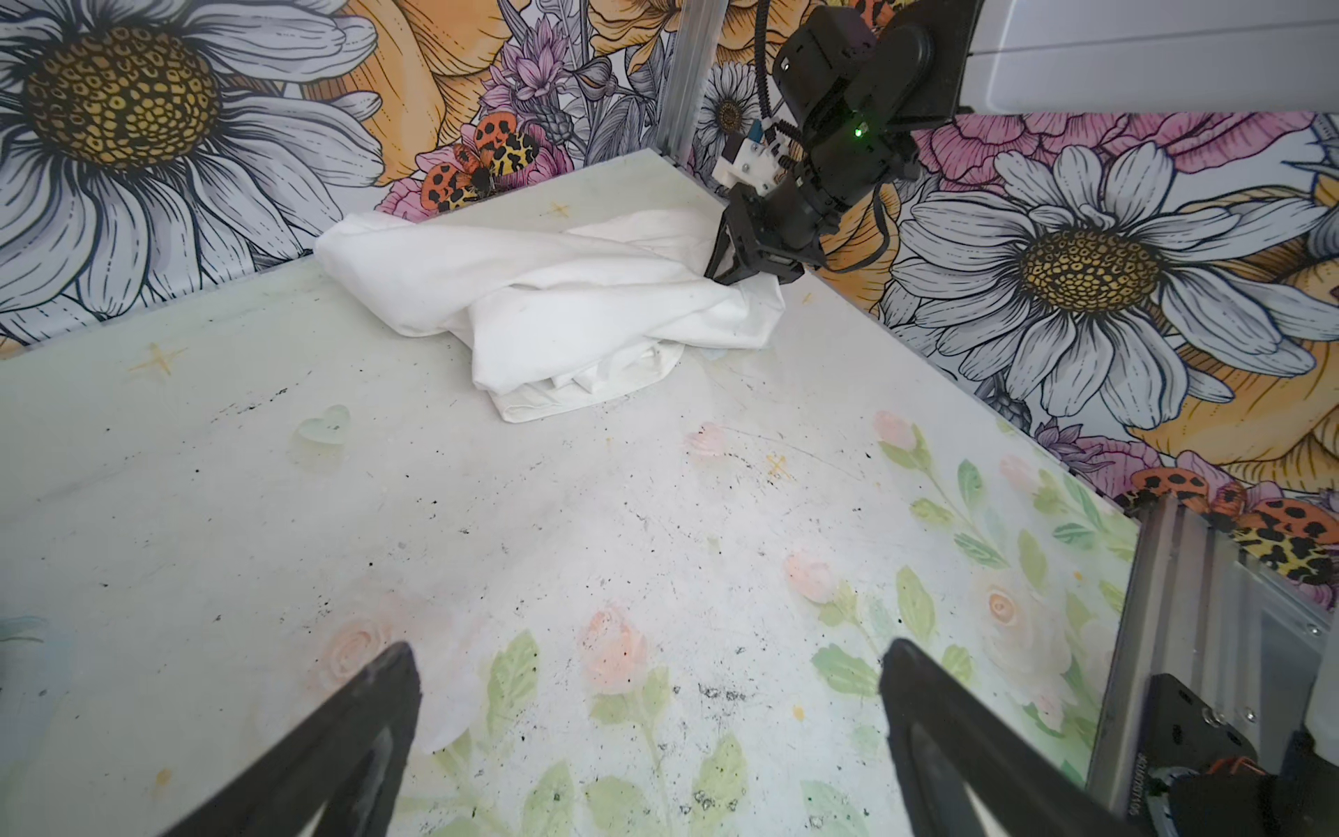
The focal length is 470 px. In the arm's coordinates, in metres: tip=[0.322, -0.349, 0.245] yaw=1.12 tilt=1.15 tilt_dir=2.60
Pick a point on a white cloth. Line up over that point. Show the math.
White cloth: at (579, 309)
Where the gripper would land: (575, 760)
Error right in the image ≈ -0.026 m
Error up in the image ≈ 0.275 m
Image right, in the arm's axes = (cos(yaw), sin(yaw)) = (cos(1.12), sin(1.12)) = (0.436, 0.900)
Image up, in the arm's axes = (-sin(yaw), cos(yaw)) = (-0.900, 0.436)
Move = error right × image right + error up × image up = -0.026 × (0.436, 0.900) + 0.275 × (-0.900, 0.436) = (-0.259, 0.097) m
Target = tip + move = (0.322, -0.349) + (-0.259, 0.097) = (0.063, -0.252) m
Length of the move = √((-0.259)² + 0.097²) = 0.277 m
Lined up before moving (within 0.02 m)? 0.277 ≥ 0.02, so no
